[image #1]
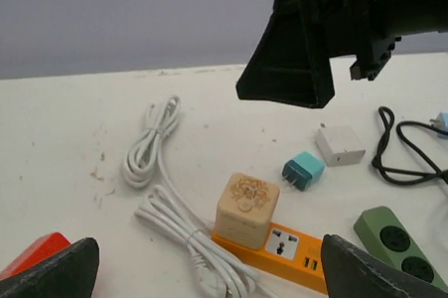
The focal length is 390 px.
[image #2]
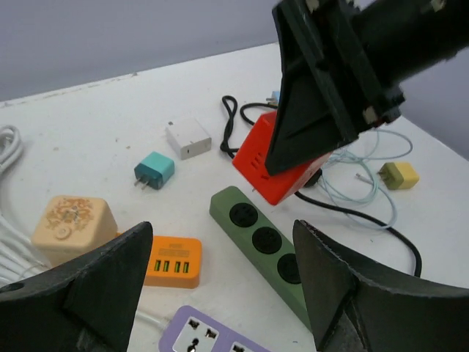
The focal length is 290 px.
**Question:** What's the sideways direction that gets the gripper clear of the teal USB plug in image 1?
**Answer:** left

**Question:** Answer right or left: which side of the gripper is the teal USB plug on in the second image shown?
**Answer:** left

